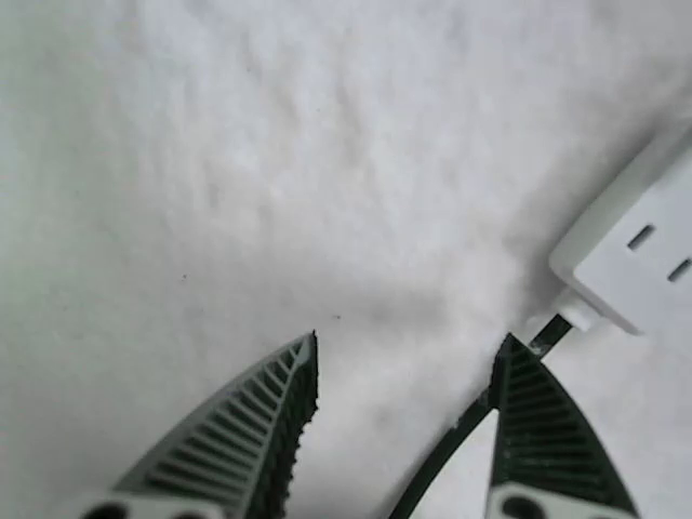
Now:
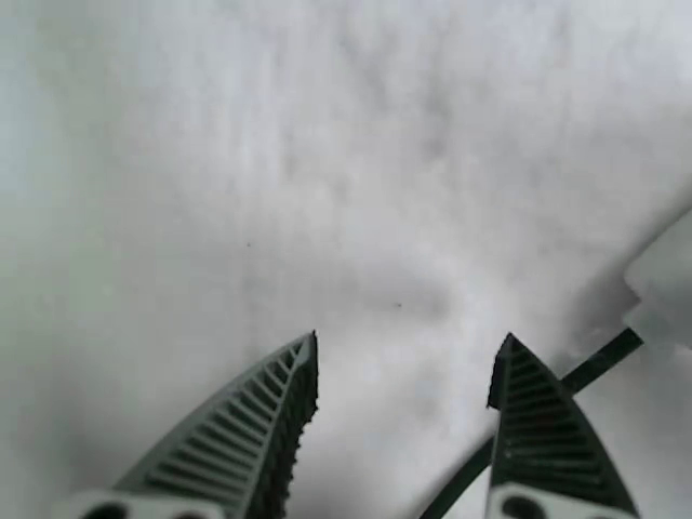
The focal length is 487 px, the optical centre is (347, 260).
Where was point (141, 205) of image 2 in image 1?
[76, 250]
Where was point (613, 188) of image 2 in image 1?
[527, 177]
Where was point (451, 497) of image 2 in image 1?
[414, 498]
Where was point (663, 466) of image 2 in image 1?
[616, 443]
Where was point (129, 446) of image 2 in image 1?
[99, 485]
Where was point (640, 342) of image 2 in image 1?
[570, 326]
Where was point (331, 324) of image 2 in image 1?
[276, 343]
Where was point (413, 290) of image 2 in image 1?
[350, 299]
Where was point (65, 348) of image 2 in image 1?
[25, 397]
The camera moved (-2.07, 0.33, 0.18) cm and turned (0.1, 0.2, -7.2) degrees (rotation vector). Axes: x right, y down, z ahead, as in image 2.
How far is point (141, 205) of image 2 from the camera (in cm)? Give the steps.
In image 1: (76, 250)
Lens distortion: small
Corrected for the turn = (76, 250) rotated by (-0.1, -0.2, 7.2) degrees = (77, 217)
Parallax in x = 77 - 141 = -64 px
Pixels from centre = 77 - 347 = -270 px
Depth = (focal length * move right - pixels from centre * move ahead) / parallax = (487 * (-2.07) - (-270) * 0.18) / (-64) = (-1008.09 - (-48.6)) / (-64) = -959.49 / (-64) = 15.0 cm
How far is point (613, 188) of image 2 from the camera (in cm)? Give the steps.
In image 1: (527, 177)
Lens distortion: small
Corrected for the turn = (527, 177) rotated by (-0.1, -0.2, 7.2) degrees = (534, 201)
Parallax in x = 534 - 613 = -79 px
Pixels from centre = 534 - 347 = 187 px
Depth = (focal length * move right - pixels from centre * move ahead) / parallax = (487 * (-2.07) - 187 * 0.18) / (-79) = (-1008.09 - 33.66) / (-79) = -1041.75 / (-79) = 13.2 cm
